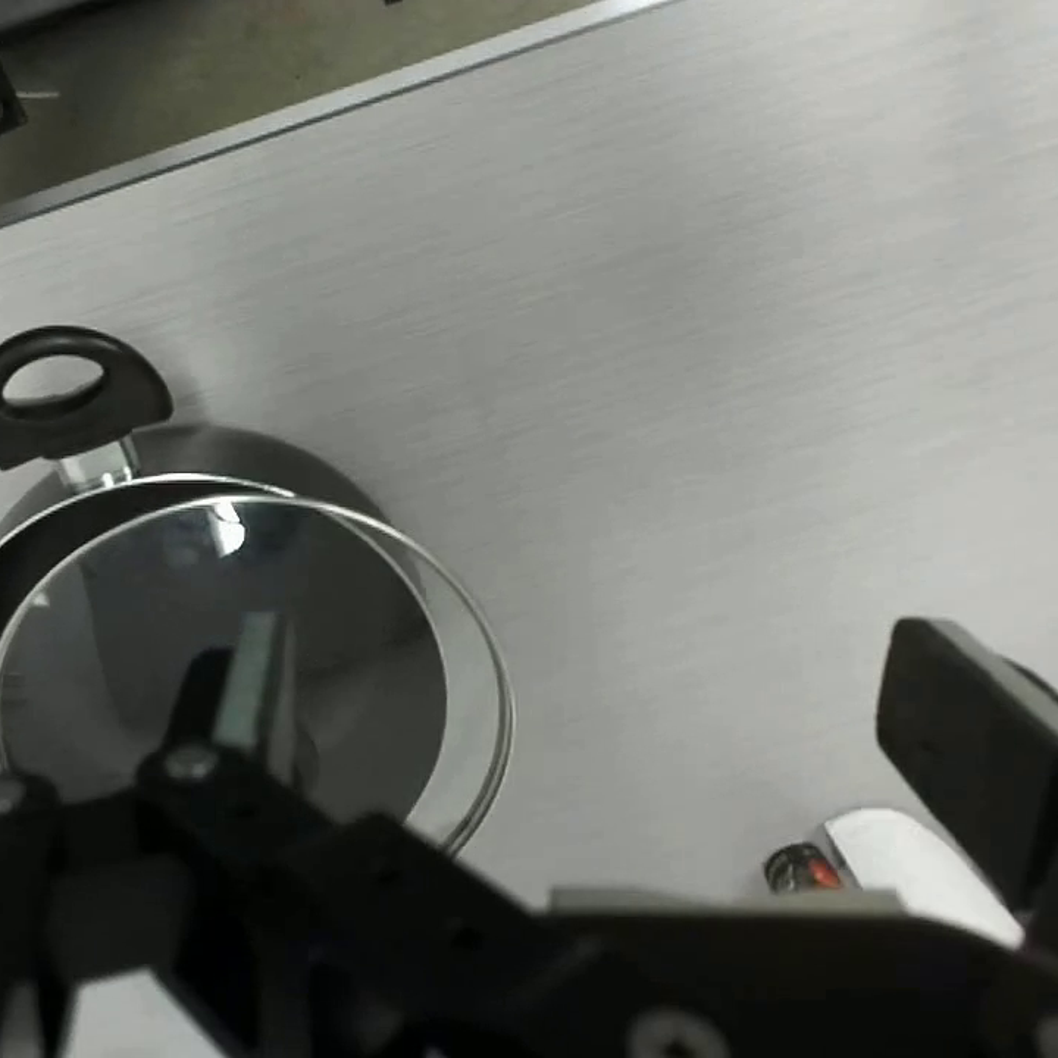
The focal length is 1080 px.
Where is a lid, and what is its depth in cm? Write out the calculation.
Location: (271, 578)
Edge pixels: (7, 627), (508, 689)
Size in pixels = √((508 - 7)² + (689 - 627)²) = 505 px
Physical size ≈ 23.1 cm
Distance = focal length · physical size / size in pixels = 1080 · 23.1 / 505 = 49.4 cm
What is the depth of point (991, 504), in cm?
62.5
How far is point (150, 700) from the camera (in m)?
0.574
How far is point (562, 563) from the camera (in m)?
0.619
